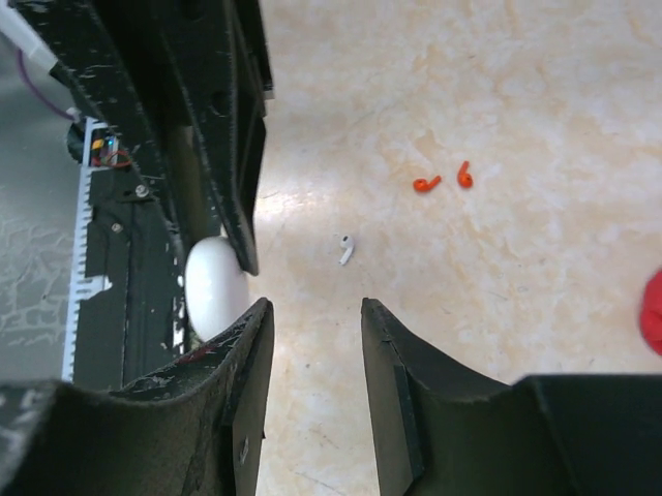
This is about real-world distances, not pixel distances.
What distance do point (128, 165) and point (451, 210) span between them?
37.4 centimetres

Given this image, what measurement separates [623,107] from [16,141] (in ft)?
2.397

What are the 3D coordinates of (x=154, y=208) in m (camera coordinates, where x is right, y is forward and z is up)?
(-0.202, 0.463, 0.050)

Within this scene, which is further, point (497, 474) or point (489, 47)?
point (489, 47)

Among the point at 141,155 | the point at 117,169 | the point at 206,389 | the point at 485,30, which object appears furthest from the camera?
the point at 485,30

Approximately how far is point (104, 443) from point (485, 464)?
1.64 inches

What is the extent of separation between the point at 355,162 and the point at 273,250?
13.7cm

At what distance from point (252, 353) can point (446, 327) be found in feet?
1.102

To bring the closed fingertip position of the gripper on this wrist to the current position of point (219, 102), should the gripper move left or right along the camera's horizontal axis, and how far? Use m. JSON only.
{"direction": "left", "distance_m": 0.035}

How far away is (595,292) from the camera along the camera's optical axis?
40.5 cm

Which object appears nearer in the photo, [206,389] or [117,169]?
[206,389]

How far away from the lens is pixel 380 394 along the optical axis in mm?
102

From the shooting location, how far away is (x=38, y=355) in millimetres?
421

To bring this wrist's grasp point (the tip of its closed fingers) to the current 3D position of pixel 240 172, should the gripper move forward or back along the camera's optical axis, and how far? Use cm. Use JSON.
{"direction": "forward", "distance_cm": 1.9}

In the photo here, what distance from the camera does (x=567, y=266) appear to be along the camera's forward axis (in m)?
0.414

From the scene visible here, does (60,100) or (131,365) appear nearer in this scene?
(131,365)

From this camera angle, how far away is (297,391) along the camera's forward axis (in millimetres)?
399

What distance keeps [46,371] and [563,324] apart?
529 mm

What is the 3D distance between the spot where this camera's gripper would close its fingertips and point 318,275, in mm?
281

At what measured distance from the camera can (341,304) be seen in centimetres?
41.9

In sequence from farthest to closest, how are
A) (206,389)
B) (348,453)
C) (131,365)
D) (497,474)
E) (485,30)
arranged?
(485,30)
(131,365)
(348,453)
(206,389)
(497,474)

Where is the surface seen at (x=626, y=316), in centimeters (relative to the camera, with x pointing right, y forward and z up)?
(29.2, 39.6, -6.5)

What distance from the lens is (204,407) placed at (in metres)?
0.062

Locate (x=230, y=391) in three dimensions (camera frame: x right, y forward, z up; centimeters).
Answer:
(-2.0, 7.9, -2.7)

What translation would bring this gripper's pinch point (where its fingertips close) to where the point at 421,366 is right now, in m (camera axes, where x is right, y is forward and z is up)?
(0.023, -0.064, -0.004)

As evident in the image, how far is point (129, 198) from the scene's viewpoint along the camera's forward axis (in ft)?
1.511

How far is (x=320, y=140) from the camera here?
47.6 cm
